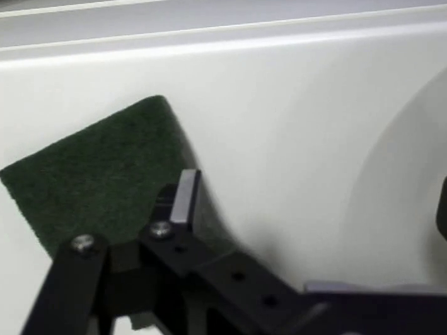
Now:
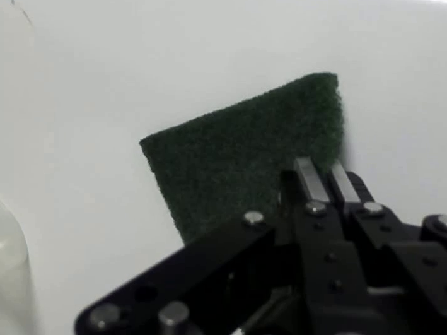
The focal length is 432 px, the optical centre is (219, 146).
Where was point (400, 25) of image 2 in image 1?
[118, 75]
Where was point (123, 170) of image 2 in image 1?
out of view
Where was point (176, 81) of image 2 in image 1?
out of view
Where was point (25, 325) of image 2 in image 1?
out of view
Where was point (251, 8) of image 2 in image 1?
[23, 89]
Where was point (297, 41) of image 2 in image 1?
[63, 102]
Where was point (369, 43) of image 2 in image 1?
[106, 90]
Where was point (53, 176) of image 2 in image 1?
out of view
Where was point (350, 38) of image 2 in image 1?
[94, 90]
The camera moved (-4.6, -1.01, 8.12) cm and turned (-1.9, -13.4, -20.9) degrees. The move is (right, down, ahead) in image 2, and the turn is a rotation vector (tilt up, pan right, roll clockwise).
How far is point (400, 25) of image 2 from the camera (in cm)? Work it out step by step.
Same point in image 1: (118, 75)
Lens distortion: small
Without the rotation = (118, 75) rotated by (1.9, 13.4, 20.9) degrees = (252, 49)
Parallax in x = 252 - 400 = -148 px
Pixels from centre = 252 - 219 = 33 px
Depth = (focal length * move right - pixels from centre * move ahead) / parallax = (432 * (-4.6) - 33 * 8.12) / (-148) = (-1987.2 - 267.96) / (-148) = -2255.16 / (-148) = 15.2 cm
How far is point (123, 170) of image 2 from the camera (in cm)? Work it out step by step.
Same point in image 1: out of view, so can't triangulate
Depth by eye ~ 25.8 cm
